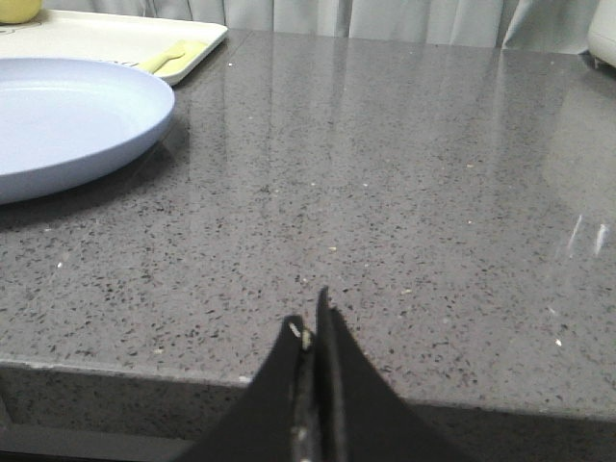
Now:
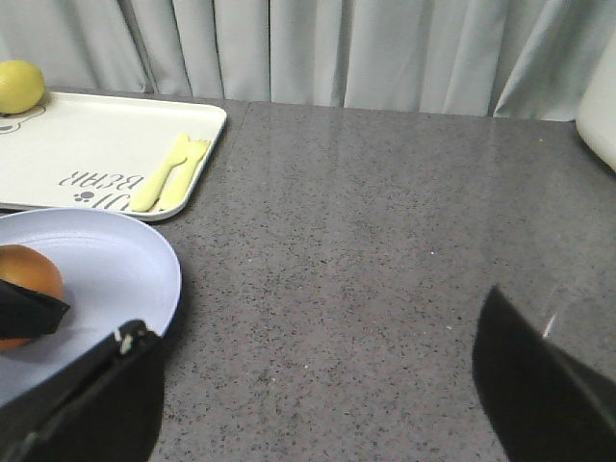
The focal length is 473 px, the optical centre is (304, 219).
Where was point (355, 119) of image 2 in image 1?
[359, 47]
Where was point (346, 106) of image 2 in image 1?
[351, 36]
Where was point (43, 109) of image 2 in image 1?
[39, 23]
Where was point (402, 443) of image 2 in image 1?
[421, 240]
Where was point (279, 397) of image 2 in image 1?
[281, 204]
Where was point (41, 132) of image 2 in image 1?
[35, 34]
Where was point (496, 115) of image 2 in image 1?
[504, 47]
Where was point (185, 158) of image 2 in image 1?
[182, 54]
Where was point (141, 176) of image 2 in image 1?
[136, 62]
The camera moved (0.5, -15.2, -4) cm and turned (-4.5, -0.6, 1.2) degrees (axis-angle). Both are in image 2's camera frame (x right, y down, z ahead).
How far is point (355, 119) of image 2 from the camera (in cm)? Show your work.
Match in image 1: (359, 47)
Lens distortion: small
Without the rotation = (359, 47) rotated by (4.5, 0.6, -1.2) degrees = (362, 2)
Parallax in y = 2 - 119 = -117 px
Pixels from centre = 2 - 219 = -217 px
Depth = (focal length · move down - pixels from centre · move ahead) / parallax = (473 · (-15.2) - (-217) · (-4)) / (-117) = (-7189.6 - 868) / (-117) = -8057.6 / (-117) = 68.9 cm
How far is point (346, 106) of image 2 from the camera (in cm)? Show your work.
Match in image 1: (351, 36)
Lens distortion: small
Without the rotation = (351, 36) rotated by (4.5, 0.6, -1.2) degrees = (353, -9)
Parallax in y = -9 - 106 = -115 px
Pixels from centre = -9 - 219 = -228 px
Depth = (focal length · move down - pixels from centre · move ahead) / parallax = (473 · (-15.2) - (-228) · (-4)) / (-115) = (-7189.6 - 912) / (-115) = -8101.6 / (-115) = 70.4 cm
